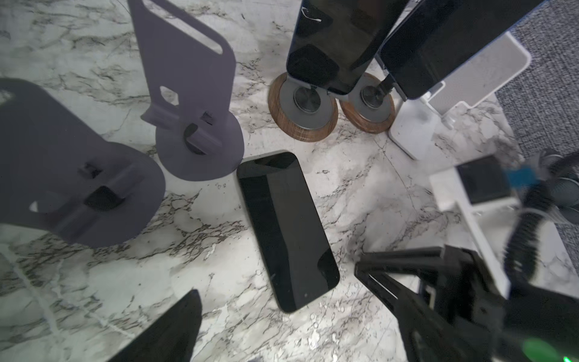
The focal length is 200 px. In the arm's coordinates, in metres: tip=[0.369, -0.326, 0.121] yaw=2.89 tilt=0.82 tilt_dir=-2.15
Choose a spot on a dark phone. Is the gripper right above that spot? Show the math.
Dark phone: pixel (447, 29)
Going straight down, the gripper lands at: (257, 276)
Offset right in the picture ~ 0.152 m
Offset up in the picture ~ 0.215 m
Picture right, in the arm's axes = (cos(yaw), sin(yaw)) = (cos(2.89), sin(2.89)) = (-0.969, 0.249)
Picture up, in the arm's axes = (-sin(yaw), cos(yaw)) = (-0.249, -0.969)
Move = offset right * picture right + offset up * picture up = 0.152 * (-0.969, 0.249) + 0.215 * (-0.249, -0.969) = (-0.201, -0.170) m
New position = tip + move = (0.369, -0.326) + (-0.201, -0.170) = (0.168, -0.496) m
Length of the move = sqrt((-0.201)**2 + (-0.170)**2) = 0.263 m
Lined up (within 0.02 m)? 0.263 >= 0.02, so no
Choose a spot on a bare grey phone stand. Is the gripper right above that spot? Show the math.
Bare grey phone stand: pixel (83, 187)
Going straight down, the gripper lands at: (257, 276)
Offset right in the picture ~ -0.121 m
Offset up in the picture ~ 0.058 m
Picture right, in the arm's axes = (cos(yaw), sin(yaw)) = (cos(2.89), sin(2.89)) = (-0.969, 0.249)
Picture up, in the arm's axes = (-sin(yaw), cos(yaw)) = (-0.249, -0.969)
Move = offset right * picture right + offset up * picture up = -0.121 * (-0.969, 0.249) + 0.058 * (-0.249, -0.969) = (0.103, -0.086) m
New position = tip + move = (0.369, -0.326) + (0.103, -0.086) = (0.472, -0.412) m
Length of the move = sqrt(0.103**2 + (-0.086)**2) = 0.134 m
Lined up (within 0.02 m)? 0.134 >= 0.02, so no
